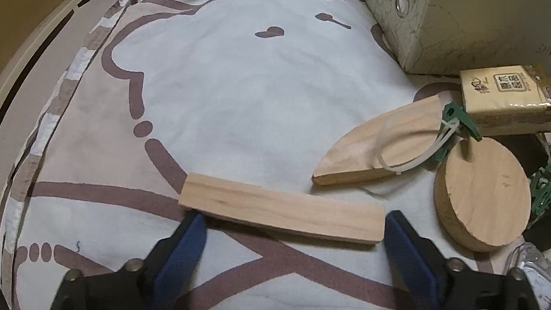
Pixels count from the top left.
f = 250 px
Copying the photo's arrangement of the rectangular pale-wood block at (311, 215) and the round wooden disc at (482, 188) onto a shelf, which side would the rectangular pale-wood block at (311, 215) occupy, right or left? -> Left
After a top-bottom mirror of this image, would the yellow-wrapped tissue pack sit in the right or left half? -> Right
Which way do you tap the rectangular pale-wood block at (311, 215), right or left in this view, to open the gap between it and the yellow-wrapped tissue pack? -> Left
